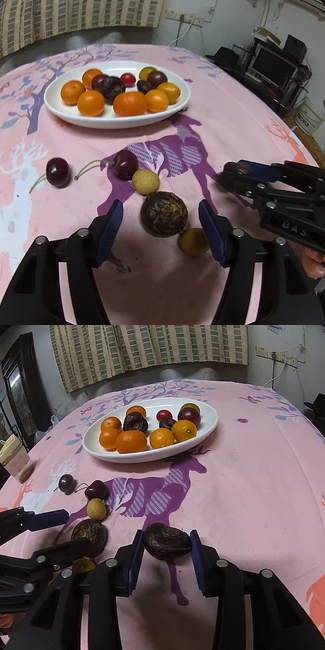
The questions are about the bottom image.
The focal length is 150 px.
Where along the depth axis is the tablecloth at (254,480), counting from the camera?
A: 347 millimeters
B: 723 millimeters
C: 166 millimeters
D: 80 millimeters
C
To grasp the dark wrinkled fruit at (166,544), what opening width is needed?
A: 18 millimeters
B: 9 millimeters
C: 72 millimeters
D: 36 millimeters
D
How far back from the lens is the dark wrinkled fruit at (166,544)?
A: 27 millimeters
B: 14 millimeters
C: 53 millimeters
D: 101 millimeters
D
